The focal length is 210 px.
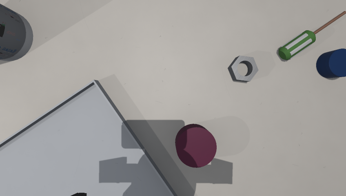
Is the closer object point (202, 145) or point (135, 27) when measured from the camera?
point (202, 145)

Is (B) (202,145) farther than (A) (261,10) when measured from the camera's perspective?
No

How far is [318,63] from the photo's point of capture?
0.299m

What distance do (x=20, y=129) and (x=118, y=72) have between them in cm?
14.4

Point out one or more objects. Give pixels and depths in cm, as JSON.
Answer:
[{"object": "screwdriver", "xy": [302, 41], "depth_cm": 28.1}, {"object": "cylinder", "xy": [195, 145], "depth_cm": 26.9}, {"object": "nut", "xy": [250, 66], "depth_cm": 29.1}]

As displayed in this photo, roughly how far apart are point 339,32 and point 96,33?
0.341 metres

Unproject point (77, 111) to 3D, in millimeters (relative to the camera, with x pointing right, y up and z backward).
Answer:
(-130, -19, -290)

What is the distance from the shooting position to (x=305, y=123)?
30.5 centimetres

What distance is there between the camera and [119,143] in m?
0.293

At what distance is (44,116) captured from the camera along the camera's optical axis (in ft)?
0.928

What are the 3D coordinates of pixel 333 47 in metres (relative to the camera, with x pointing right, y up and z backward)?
(0.229, 0.072, -0.304)

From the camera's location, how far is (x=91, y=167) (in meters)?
0.293

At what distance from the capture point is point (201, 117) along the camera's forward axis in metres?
0.299

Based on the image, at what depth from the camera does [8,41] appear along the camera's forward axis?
0.819ft

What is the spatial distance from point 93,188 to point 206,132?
0.566ft

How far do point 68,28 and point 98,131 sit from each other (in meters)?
0.147

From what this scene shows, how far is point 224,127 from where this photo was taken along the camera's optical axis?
301mm
